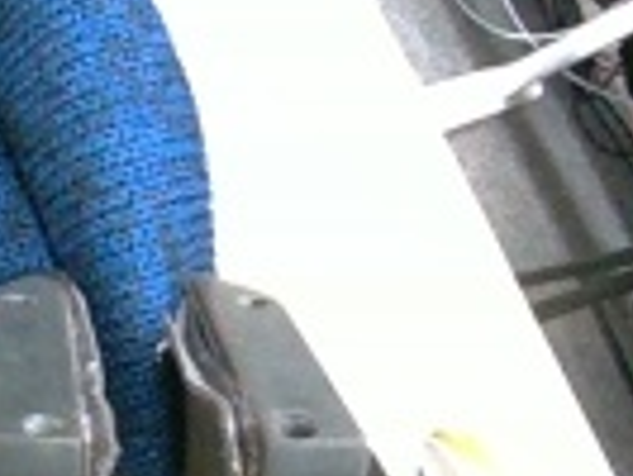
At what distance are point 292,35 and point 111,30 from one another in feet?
0.900

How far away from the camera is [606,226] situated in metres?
1.846

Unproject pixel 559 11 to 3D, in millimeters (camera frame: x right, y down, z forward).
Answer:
(389, -380, 1948)

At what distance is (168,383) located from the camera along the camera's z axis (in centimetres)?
10.3

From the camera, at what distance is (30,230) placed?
4.34 inches

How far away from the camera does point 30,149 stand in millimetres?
109

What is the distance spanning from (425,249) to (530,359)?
0.205 ft

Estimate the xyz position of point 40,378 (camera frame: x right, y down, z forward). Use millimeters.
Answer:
(-22, 11, 82)

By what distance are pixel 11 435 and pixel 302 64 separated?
0.319 metres

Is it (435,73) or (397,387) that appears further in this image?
(435,73)

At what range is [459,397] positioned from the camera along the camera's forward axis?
0.382 metres

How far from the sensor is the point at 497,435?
0.390 m

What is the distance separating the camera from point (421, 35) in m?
1.655

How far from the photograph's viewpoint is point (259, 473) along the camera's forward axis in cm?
7.9

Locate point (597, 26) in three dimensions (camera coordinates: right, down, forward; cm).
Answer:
(36.4, -28.6, 158.0)

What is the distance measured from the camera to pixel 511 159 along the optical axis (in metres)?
1.713

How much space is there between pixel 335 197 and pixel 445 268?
0.057 metres

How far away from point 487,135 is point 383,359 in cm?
135.6

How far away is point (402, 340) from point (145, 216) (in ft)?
0.870
